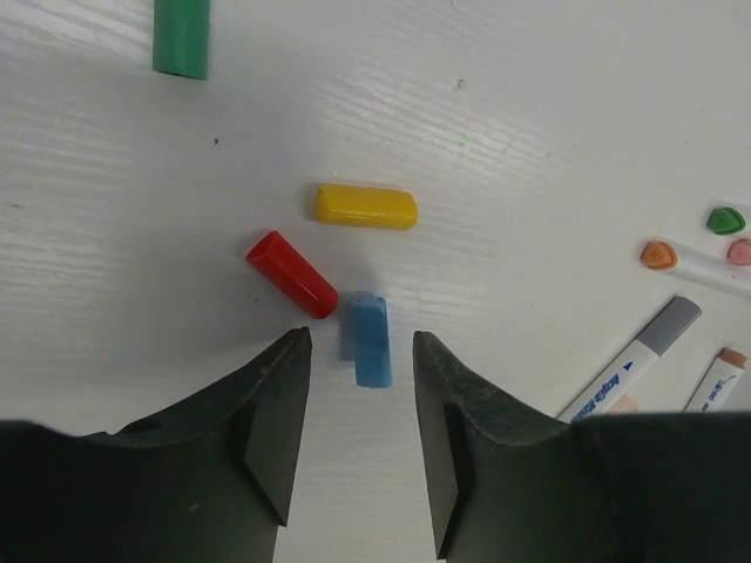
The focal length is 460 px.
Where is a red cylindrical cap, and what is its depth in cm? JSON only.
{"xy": [291, 273], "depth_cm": 14.1}
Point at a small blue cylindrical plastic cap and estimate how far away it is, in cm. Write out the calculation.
Location: (370, 340)
Endpoints: (367, 295), (375, 387)
Apparent size = √((375 − 367)² + (387 − 295)²) = 92 px
Real size ≈ 3.3 cm
Distance from the camera = focal length × real size / apparent size = 460 × 3.3 / 92 = 16.5 cm
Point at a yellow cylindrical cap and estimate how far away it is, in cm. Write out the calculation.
Location: (365, 207)
Endpoints: (315, 202), (418, 211)
Apparent size = √((418 − 315)² + (211 − 202)²) = 103 px
Real size ≈ 3.2 cm
Distance from the camera = focal length × real size / apparent size = 460 × 3.2 / 103 = 14.3 cm
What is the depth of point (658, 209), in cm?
19.4
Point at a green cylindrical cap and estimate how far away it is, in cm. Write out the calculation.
Location: (182, 39)
Endpoints: (153, 40), (208, 40)
Apparent size = 208 − 153 = 55 px
Real size ≈ 1.3 cm
Distance from the camera = focal length × real size / apparent size = 460 × 1.3 / 55 = 10.9 cm
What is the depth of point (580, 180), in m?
0.17
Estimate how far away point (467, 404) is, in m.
0.09
